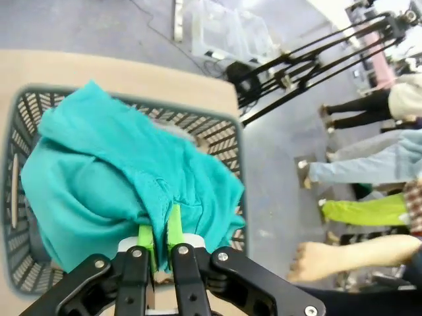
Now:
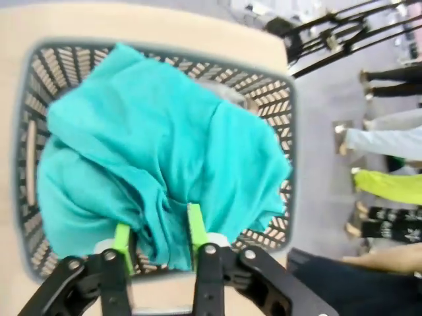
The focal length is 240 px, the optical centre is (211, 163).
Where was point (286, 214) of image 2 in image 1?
[242, 237]
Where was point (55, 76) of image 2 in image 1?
[34, 116]
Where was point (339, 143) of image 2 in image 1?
[304, 178]
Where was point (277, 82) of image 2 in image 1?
[224, 122]
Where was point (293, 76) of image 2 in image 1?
[253, 117]
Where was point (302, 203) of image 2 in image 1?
[271, 239]
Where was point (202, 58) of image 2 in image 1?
[157, 104]
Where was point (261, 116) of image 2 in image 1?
[213, 152]
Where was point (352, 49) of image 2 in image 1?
[307, 85]
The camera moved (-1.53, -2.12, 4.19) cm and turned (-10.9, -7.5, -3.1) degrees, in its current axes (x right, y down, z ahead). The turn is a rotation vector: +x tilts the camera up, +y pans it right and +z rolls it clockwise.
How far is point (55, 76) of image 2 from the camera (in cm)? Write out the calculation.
In image 1: (34, 116)
Lens distortion: too large to triangulate
Depth: about 22.6 cm
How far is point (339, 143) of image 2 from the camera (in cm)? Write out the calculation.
In image 1: (304, 178)
Lens distortion: too large to triangulate
Depth: about 186.7 cm
